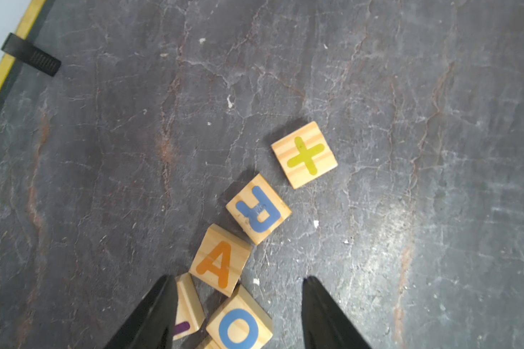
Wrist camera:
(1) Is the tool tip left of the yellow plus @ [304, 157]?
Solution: yes
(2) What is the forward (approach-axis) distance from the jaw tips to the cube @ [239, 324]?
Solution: 2.3cm
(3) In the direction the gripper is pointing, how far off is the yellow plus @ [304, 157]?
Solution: 6.6cm
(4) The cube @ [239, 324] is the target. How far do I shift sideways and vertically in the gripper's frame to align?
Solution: right: 0.2cm, down: 6.1cm
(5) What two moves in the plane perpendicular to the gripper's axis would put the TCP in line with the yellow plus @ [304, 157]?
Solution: right: 4.1cm, up: 2.2cm
